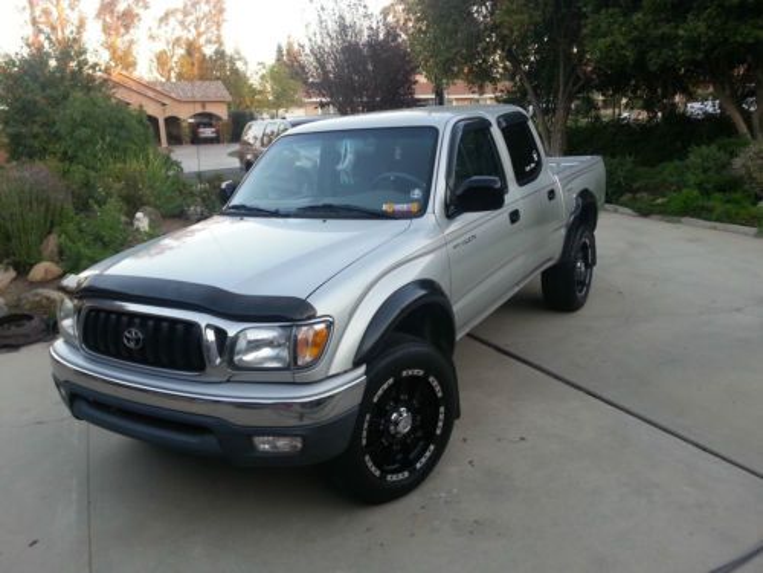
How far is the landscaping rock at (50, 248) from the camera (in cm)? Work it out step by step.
Edge pixels: (52, 232), (51, 261)
Real span ≈ 31.5 cm
Apparent span = sqrt((52 - 51)^2 + (261 - 232)^2) = 29 px
Focal length ≈ 680 px
Distance from the camera = focal length * real span / apparent span = 680 * 31.5 / 29 = 738.6 cm
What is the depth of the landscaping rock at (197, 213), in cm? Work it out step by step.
Edge pixels: (184, 213), (209, 213)
Real span ≈ 34.5 cm
Apparent span = 209 - 184 = 25 px
Distance from the camera = focal length * real span / apparent span = 680 * 34.5 / 25 = 938.4 cm
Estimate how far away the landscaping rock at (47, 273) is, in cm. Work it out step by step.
Edge pixels: (27, 273), (62, 273)
Real span ≈ 36.4 cm
Apparent span = 62 - 27 = 35 px
Distance from the camera = focal length * real span / apparent span = 680 * 36.4 / 35 = 707.2 cm
